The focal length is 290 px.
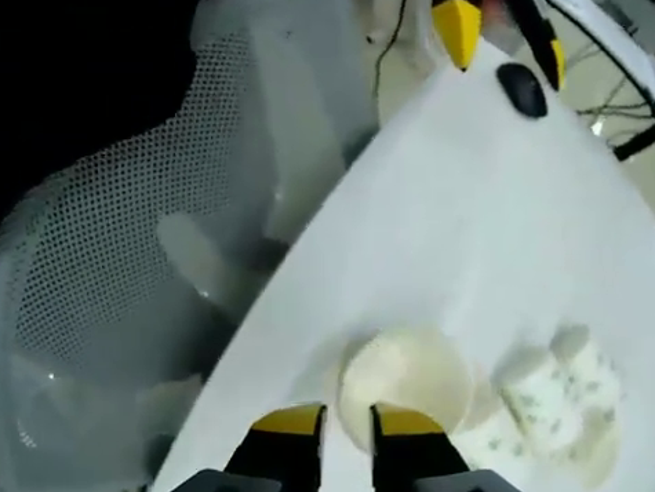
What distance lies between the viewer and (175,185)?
15.7cm

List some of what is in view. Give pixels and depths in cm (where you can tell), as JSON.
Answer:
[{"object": "white mesh-backed chair", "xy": [95, 301]}, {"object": "toppled cups", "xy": [560, 387], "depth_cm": 15.6}, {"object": "dark computer mouse", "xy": [521, 88], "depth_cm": 27.2}]

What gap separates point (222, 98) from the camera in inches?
5.85

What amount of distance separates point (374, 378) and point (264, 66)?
188 mm

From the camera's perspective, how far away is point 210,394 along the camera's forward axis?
0.20m

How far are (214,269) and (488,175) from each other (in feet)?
0.88

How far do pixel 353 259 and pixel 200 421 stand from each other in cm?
18.4

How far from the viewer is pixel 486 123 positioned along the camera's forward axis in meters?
0.28

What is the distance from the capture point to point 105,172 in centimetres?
11.6

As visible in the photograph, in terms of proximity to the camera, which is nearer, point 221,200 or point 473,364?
point 221,200

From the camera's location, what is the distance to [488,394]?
0.20 meters

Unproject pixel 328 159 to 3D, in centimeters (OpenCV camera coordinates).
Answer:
(0.1, -7.6, 24.9)

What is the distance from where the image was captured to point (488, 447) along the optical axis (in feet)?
0.48

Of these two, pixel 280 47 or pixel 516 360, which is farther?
pixel 516 360

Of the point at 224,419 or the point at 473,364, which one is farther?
the point at 473,364

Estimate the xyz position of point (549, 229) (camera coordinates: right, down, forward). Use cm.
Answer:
(23.8, -2.5, 24.9)

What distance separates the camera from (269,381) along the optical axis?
20.3cm

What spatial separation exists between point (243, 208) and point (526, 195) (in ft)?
0.91
